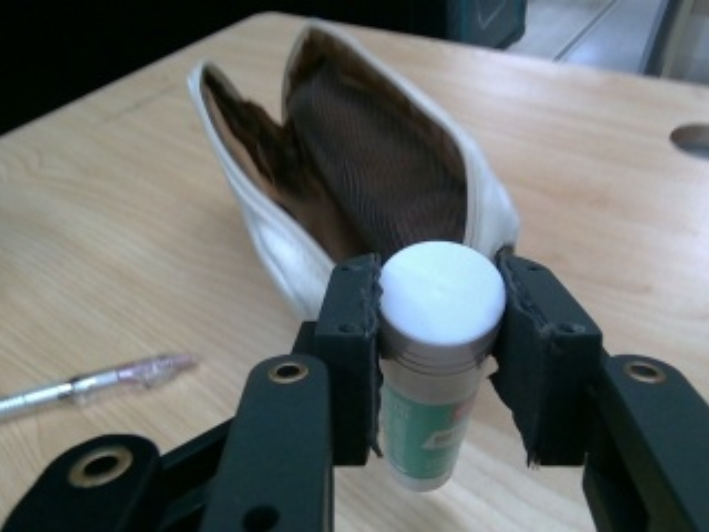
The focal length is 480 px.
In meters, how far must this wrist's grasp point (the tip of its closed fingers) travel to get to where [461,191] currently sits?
0.086

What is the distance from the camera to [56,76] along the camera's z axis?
908 mm

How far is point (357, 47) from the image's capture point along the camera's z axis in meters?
0.229

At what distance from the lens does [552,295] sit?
0.271ft

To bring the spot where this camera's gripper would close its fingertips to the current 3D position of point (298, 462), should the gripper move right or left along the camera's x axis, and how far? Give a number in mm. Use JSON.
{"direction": "left", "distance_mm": 25}

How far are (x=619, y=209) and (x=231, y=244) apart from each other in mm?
249

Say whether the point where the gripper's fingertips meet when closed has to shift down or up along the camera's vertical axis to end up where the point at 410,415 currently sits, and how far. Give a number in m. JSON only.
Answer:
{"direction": "down", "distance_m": 0.028}

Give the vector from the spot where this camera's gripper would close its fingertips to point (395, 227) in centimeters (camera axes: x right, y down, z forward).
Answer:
(0.0, -2.4, 10.3)

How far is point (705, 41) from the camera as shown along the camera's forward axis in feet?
4.667

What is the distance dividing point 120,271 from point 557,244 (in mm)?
272

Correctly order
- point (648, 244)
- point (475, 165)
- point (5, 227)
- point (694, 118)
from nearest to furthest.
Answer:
point (475, 165) < point (648, 244) < point (694, 118) < point (5, 227)

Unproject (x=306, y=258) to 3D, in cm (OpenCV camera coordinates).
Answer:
(-1.5, -0.3, 15.7)

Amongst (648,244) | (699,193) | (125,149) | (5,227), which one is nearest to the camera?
(648,244)

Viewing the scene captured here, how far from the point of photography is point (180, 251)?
0.325 meters

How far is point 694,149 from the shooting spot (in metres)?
0.328

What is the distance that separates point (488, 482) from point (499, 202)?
11.3 centimetres

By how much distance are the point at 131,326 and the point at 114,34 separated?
0.897 m

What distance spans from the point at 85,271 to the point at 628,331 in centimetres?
32.5

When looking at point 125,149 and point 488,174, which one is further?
point 125,149

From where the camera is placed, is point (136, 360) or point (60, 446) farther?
point (136, 360)

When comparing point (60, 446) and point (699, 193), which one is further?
point (699, 193)

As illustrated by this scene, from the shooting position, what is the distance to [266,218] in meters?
0.164

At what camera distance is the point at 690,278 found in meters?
0.244

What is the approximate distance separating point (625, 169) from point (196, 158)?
328 millimetres

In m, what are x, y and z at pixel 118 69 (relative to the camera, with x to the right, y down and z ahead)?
(-0.464, -0.389, 0.993)

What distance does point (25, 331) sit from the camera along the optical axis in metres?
0.296

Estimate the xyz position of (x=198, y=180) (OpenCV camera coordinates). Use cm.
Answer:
(-11.9, -6.5, 38.1)
